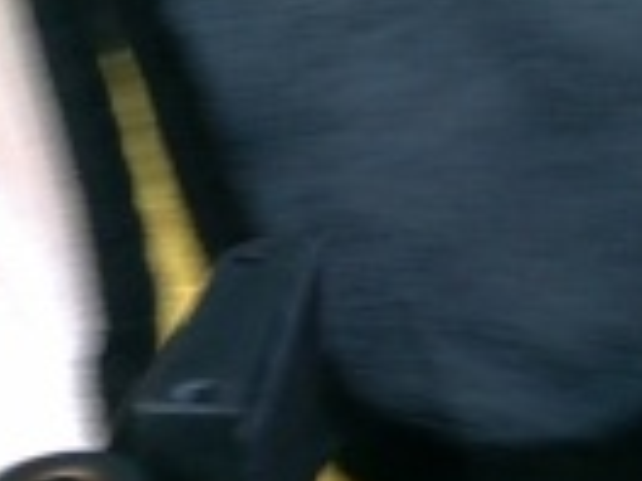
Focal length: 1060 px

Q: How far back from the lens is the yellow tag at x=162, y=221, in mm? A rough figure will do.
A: 147mm
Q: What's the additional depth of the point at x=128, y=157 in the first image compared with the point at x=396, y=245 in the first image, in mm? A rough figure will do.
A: 30mm
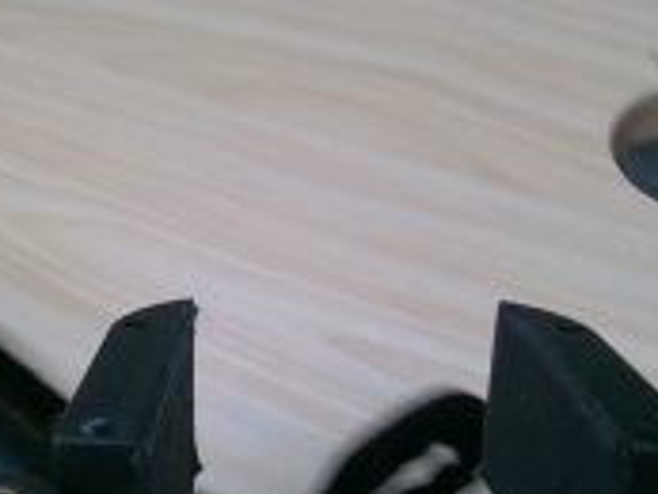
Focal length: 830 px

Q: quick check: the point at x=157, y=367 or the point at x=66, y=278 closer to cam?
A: the point at x=157, y=367
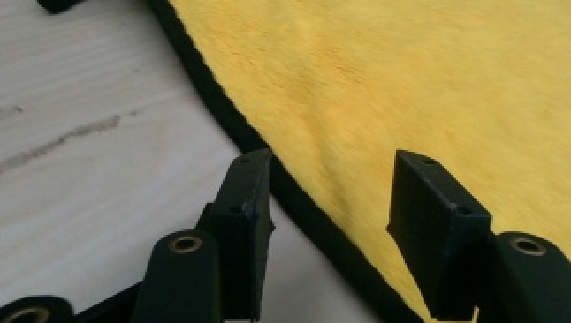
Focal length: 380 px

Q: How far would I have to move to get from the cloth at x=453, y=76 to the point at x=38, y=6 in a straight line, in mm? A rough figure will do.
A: 213mm
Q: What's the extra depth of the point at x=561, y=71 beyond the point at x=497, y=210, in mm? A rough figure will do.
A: 58mm
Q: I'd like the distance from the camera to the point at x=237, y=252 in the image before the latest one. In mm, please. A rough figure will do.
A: 215mm
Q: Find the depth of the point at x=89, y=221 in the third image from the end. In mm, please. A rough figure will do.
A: 156mm
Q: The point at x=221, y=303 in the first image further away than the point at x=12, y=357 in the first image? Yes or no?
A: no
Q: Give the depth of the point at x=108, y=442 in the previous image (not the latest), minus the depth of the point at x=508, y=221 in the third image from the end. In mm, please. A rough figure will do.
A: -59mm
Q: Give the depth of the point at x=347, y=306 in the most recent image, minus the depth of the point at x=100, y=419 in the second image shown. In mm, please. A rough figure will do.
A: 56mm
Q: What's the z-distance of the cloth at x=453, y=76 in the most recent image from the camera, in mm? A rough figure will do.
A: 198mm
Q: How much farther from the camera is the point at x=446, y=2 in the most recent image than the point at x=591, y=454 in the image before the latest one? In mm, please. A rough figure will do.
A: 159mm
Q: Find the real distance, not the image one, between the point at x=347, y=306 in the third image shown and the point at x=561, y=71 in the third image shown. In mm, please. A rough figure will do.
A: 192mm
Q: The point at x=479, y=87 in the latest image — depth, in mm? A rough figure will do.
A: 197mm
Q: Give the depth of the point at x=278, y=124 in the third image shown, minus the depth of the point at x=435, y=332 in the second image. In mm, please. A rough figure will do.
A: -28mm
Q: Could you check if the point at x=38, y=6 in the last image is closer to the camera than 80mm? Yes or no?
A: no
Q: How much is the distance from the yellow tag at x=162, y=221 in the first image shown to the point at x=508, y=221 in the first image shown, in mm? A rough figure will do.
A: 48mm
